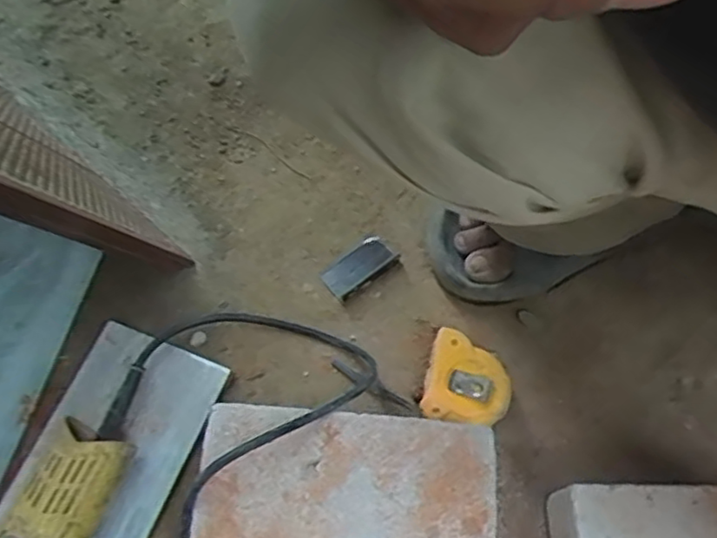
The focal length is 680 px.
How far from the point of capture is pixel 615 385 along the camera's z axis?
556 millimetres

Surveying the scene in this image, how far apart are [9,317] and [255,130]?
0.274m

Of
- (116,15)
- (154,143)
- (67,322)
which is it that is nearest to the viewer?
(67,322)

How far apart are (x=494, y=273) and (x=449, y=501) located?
197 millimetres

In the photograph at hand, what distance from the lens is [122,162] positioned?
649 mm

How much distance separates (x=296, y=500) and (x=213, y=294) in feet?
0.698

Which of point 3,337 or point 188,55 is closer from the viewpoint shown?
point 3,337

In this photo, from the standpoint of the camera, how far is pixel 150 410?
54.0 centimetres

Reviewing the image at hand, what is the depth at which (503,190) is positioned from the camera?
10.24 inches

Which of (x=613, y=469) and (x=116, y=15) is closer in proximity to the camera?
(x=613, y=469)

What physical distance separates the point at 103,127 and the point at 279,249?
0.736 feet

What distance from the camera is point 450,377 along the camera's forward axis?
52.4 centimetres

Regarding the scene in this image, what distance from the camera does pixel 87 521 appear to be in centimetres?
46.2

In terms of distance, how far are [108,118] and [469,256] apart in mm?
378

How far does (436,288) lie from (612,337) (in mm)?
152

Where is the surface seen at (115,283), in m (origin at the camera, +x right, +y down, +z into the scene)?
(-0.210, 0.012, 0.587)

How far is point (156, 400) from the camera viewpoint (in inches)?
21.39

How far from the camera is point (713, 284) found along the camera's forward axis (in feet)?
1.935

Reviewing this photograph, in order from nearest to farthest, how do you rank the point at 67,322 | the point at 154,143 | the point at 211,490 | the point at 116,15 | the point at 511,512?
the point at 211,490, the point at 511,512, the point at 67,322, the point at 154,143, the point at 116,15

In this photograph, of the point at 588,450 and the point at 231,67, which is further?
the point at 231,67

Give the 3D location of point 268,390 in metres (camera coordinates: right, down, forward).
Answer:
(-0.073, 0.099, 0.555)

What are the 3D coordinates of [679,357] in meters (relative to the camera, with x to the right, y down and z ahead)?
(0.264, 0.073, 0.561)

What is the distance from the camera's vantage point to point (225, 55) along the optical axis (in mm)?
696
